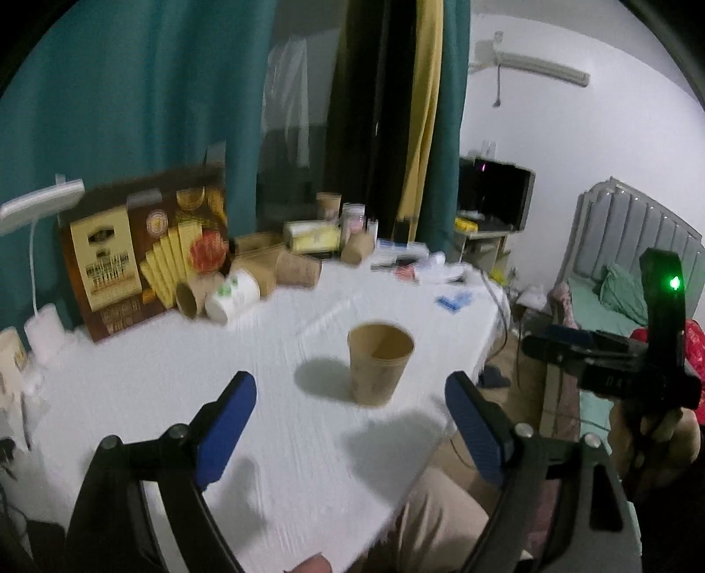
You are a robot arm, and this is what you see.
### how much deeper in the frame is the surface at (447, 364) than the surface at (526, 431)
The surface at (447, 364) is farther by 12.5 inches.

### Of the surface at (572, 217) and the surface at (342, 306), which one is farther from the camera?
The surface at (572, 217) is deeper.

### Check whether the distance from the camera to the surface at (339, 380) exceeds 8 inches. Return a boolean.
true

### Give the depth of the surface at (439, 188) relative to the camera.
43.0 inches from the camera.

